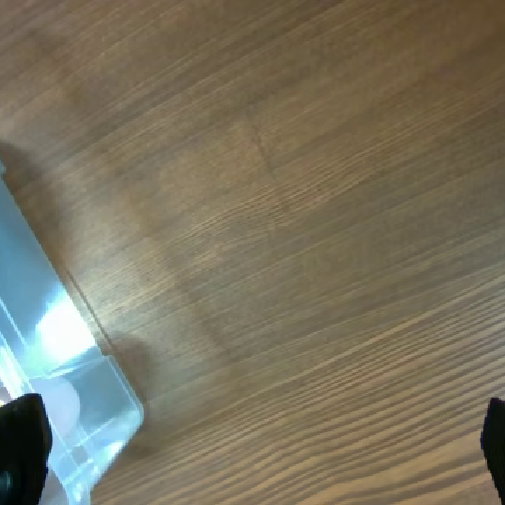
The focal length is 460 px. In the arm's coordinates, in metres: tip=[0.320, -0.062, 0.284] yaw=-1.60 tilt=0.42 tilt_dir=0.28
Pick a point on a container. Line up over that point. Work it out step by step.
Container: at (37, 355)
Where the gripper would land: (325, 282)
Offset right in the picture ≈ -0.212 m
Offset up in the picture ≈ -0.052 m
Picture right, in the arm's axes = (cos(yaw), sin(yaw)) = (cos(-1.60), sin(-1.60)) = (-0.029, -1.000)
Picture up, in the arm's axes = (-sin(yaw), cos(yaw)) = (1.000, -0.029)
Move = offset right × picture right + offset up × picture up = -0.212 × (-0.029, -1.000) + (-0.052) × (1.000, -0.029) = (-0.046, 0.214) m
New position = tip + move = (0.320, -0.062) + (-0.046, 0.214) = (0.274, 0.152) m
Distance to move = √((-0.046)² + 0.214²) = 0.219 m
Lined up already (within 0.02 m)? 0.219 ≥ 0.02, so no
